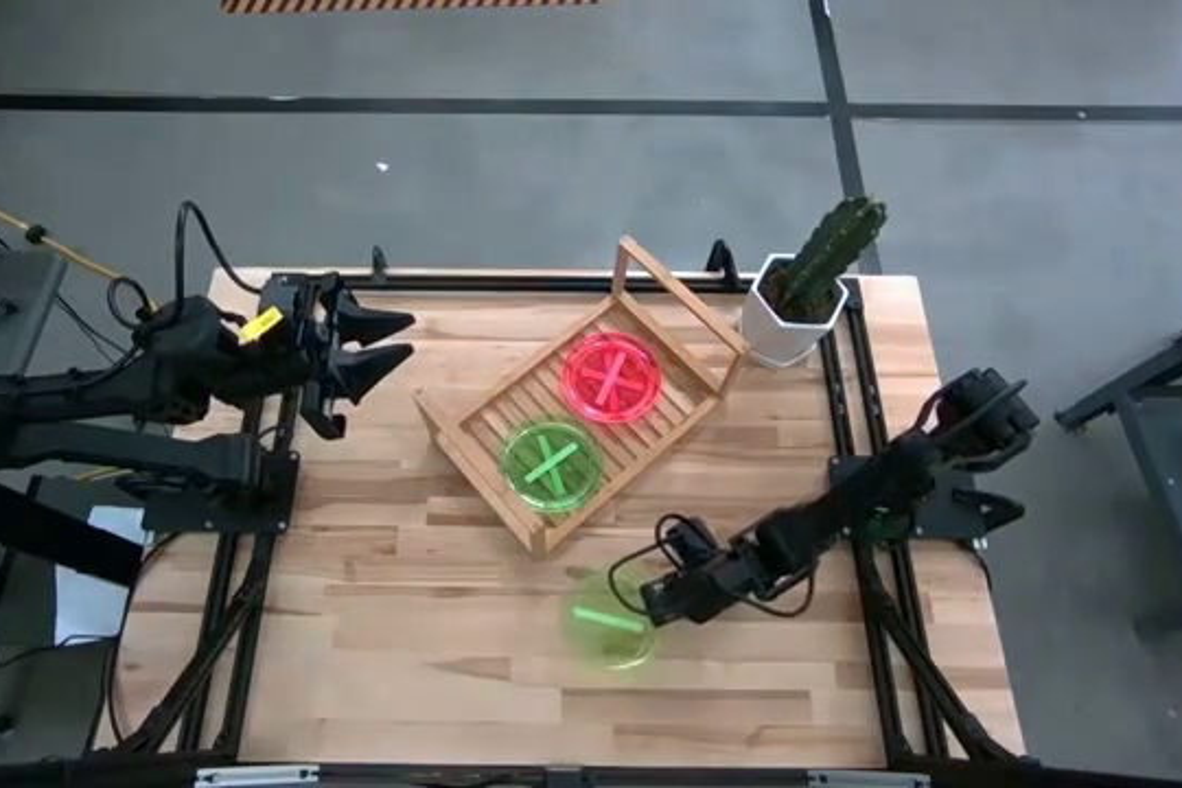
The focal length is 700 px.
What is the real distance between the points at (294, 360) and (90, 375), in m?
0.233
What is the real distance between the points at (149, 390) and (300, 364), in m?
0.163
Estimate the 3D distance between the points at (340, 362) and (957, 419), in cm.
59.8
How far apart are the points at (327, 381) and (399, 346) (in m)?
0.074
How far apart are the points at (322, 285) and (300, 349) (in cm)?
8.0
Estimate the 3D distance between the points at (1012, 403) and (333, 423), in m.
0.639
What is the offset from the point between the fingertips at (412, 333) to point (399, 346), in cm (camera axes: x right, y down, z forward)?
-0.9, 1.4, -1.7
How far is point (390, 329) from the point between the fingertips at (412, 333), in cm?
3.4
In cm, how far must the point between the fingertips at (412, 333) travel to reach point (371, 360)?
4.9
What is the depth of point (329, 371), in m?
0.635
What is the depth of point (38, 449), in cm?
77.4
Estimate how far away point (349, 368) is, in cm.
65.3
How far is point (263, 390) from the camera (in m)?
0.683
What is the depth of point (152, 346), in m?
0.609
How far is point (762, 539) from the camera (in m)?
0.799
